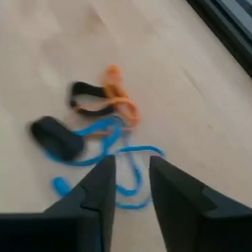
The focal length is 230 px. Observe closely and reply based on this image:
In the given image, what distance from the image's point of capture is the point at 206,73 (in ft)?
0.847

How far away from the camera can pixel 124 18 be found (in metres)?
0.274

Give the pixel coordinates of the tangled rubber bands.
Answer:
[96,133]

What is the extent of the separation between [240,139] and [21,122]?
218mm

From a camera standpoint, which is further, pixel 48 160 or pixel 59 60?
pixel 59 60

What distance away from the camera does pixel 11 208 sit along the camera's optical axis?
0.189 meters

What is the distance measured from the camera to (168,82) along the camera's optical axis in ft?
0.818

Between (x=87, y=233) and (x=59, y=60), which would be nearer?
(x=87, y=233)

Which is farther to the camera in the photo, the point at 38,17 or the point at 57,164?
the point at 38,17

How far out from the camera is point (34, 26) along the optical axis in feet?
0.842

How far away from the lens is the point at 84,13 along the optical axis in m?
0.270

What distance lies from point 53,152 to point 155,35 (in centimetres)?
17.8

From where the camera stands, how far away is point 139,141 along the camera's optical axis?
0.222 metres

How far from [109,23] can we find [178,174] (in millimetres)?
233

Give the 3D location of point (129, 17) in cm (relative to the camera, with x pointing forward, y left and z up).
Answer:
(27.5, -0.3, 13.2)

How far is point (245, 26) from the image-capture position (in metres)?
0.270

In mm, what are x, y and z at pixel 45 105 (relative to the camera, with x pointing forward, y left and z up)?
(225, 81, 21)

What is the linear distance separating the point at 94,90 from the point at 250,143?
16.4 centimetres
